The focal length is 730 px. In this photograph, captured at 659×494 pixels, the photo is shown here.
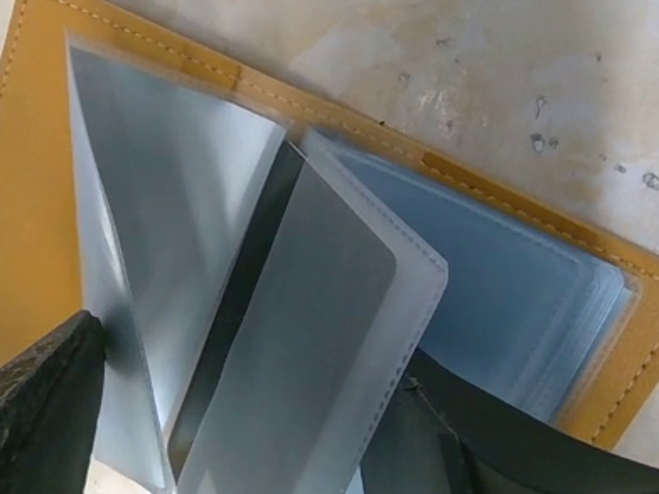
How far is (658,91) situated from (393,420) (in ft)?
0.256

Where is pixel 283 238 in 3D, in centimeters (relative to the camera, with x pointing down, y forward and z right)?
(-0.2, 15.0, -1.0)

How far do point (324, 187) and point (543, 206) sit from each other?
0.043 metres

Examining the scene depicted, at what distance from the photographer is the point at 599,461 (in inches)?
3.05

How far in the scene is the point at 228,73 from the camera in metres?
0.161

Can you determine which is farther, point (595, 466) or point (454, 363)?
point (454, 363)

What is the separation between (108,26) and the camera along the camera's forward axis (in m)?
0.168

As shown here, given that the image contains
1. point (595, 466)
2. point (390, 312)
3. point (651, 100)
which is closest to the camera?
point (595, 466)

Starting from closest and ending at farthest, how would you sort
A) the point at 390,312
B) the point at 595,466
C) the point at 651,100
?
the point at 595,466
the point at 390,312
the point at 651,100

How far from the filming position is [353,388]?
0.383 feet

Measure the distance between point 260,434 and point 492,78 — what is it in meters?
0.082

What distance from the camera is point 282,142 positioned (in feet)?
0.508

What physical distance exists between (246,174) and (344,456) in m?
0.065

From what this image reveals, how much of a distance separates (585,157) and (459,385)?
2.41 inches

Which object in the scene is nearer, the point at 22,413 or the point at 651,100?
the point at 22,413

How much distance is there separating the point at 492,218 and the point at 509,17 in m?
0.038

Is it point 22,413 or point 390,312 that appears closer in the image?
point 22,413

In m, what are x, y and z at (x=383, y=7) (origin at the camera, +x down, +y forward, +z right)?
(-0.049, 0.149, 0.011)

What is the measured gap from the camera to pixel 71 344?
0.393ft

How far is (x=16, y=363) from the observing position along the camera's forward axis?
10.9 cm

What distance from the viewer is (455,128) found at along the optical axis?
0.150 metres

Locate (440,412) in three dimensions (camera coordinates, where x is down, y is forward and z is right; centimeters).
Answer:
(2.1, 9.4, 1.4)

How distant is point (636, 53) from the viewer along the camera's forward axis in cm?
13.7
